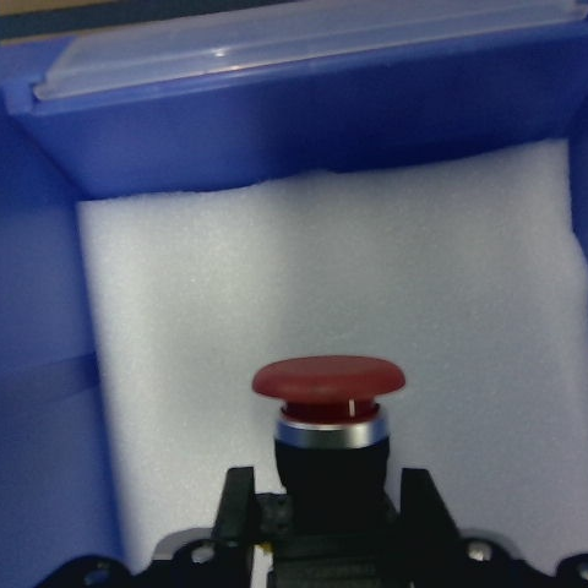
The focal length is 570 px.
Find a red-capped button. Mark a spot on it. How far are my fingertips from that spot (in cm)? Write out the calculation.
Where the fingertips would meet: at (335, 500), depth ≈ 16.0 cm
Red-capped button: at (325, 388), depth ≈ 12.5 cm
Ahead = object depth - fingertip depth = 12.5 - 16.0 = -3.5 cm
Right of the fingertips ≈ -0.5 cm
Down from the fingertips ≈ -3.7 cm
Straight-line distance = √(ahead² + right² + down²) = √((-3.5)² + (-0.5)² + (-3.7)²) = 5.1 cm
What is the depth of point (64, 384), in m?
0.176
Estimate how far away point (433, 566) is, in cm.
10.8
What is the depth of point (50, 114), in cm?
16.4
